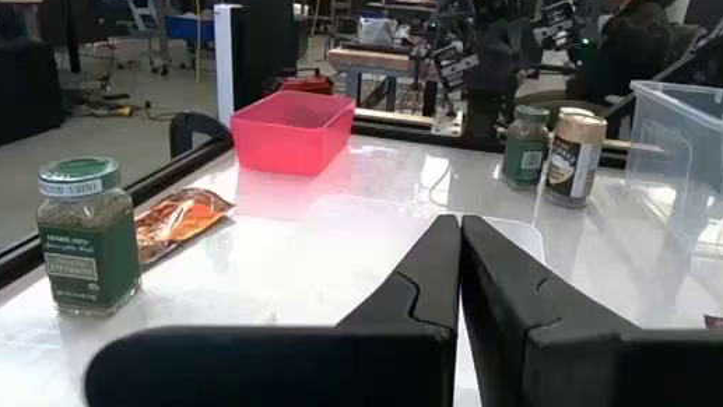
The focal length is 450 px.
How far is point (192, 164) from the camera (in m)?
0.58
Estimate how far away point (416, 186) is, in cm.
60.2
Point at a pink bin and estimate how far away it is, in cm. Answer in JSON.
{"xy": [267, 133], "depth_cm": 57.6}
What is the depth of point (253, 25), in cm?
301.0
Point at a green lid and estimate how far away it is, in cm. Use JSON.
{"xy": [80, 176], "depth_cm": 29.1}
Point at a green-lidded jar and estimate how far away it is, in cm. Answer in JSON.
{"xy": [84, 217], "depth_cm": 29.7}
